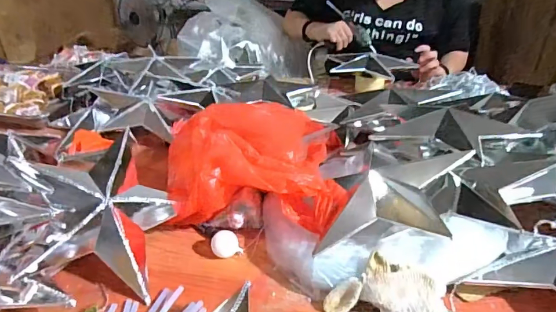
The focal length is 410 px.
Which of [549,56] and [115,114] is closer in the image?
[115,114]

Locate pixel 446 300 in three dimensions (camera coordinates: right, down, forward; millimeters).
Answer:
(203, 174, 502)

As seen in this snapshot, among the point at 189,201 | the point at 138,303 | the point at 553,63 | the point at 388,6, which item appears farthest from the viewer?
the point at 388,6

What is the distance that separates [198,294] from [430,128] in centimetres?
43.9

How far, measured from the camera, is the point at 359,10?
142.2 cm

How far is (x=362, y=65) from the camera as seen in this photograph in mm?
1226

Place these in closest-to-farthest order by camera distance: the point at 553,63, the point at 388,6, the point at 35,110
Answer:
the point at 35,110
the point at 553,63
the point at 388,6

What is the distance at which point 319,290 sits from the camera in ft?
1.739

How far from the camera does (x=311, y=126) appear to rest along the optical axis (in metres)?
0.796

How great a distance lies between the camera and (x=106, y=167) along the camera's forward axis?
579mm

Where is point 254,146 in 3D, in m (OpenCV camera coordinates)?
(-0.037, -0.014, 0.648)

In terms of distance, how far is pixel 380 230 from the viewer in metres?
0.567

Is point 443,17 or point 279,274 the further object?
point 443,17

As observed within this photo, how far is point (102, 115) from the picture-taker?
977 mm

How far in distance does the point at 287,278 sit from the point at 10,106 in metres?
0.899

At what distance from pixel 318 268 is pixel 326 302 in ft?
0.138

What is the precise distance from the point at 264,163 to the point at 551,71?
3.363 ft

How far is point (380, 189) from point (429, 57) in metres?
0.805

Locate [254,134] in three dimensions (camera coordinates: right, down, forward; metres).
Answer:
(-0.038, -0.035, 0.664)

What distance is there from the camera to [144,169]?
0.855 m

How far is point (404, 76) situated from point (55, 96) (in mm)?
1018

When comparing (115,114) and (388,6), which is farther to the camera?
(388,6)

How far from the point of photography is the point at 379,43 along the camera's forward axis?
1359 mm
